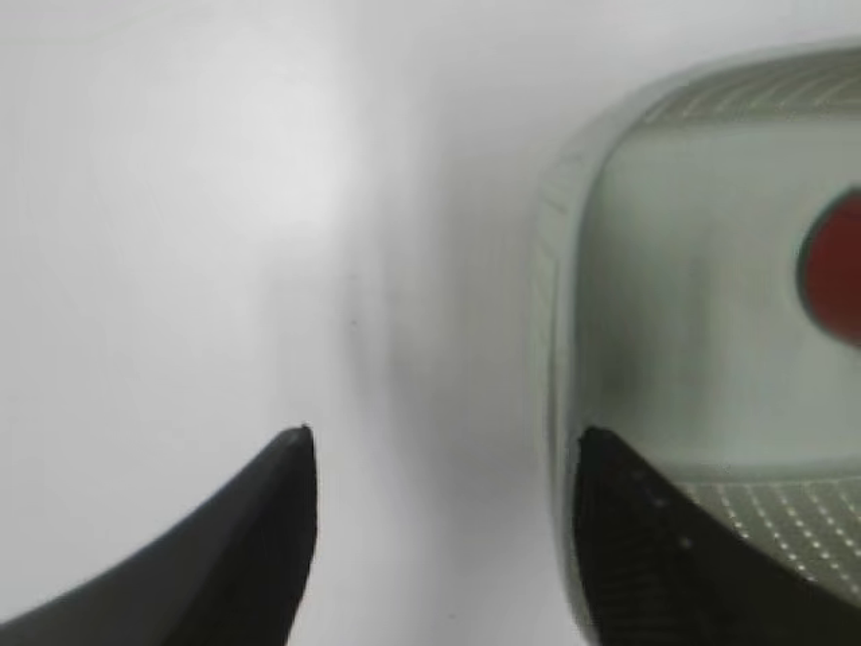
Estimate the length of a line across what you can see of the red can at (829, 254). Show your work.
Physical size ≈ 4.2 cm
Endpoints: (829, 209), (829, 331)
Size in the image = 331 − 209 = 122 px
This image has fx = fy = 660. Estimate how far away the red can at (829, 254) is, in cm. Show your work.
Depth = focal length × physical size / size in the image = 660 × 4.2 / 122 = 22.7 cm
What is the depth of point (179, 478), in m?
0.251
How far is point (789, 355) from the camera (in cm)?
23.9
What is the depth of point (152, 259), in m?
0.234
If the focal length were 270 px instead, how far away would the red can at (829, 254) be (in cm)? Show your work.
Depth = focal length × physical size / size in the image = 270 × 4.2 / 122 = 9.3 cm
